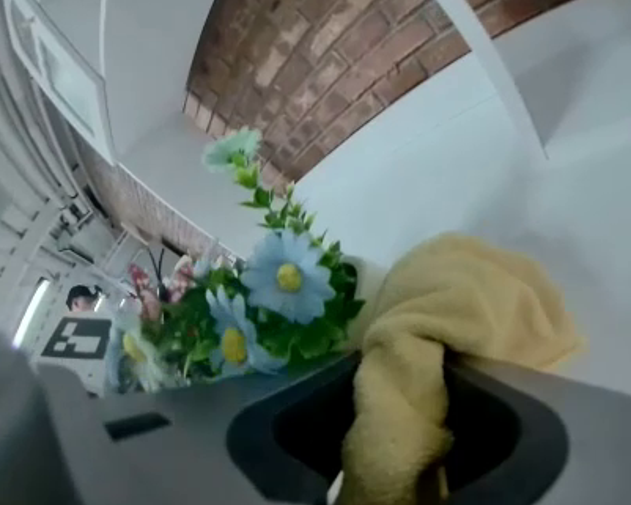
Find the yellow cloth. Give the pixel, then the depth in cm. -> (460, 305), 9 centimeters
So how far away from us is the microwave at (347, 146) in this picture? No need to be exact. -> There isn't a microwave in this view.
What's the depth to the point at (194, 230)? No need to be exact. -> Around 178 centimeters
